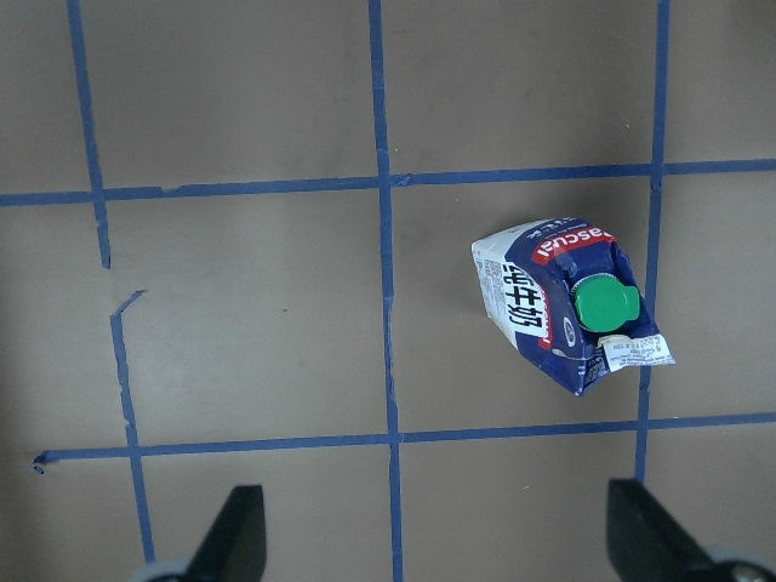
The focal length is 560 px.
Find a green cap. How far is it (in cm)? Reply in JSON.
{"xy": [608, 303], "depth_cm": 31.3}
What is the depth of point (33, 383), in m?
0.512
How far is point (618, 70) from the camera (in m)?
0.470
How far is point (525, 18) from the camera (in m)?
0.460
